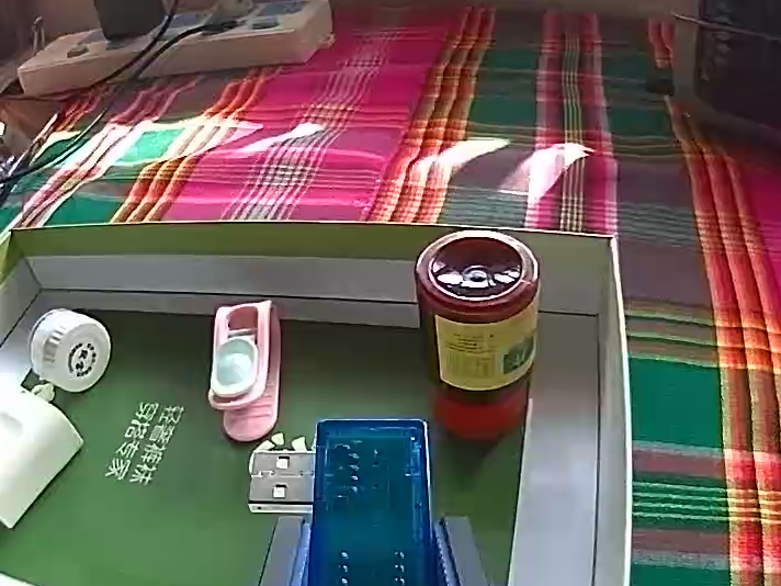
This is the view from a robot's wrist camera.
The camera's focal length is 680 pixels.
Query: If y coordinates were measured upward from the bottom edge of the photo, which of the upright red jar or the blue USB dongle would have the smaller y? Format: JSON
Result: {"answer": "the blue USB dongle"}
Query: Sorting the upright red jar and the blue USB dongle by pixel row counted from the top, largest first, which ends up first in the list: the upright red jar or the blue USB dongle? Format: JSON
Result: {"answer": "the blue USB dongle"}
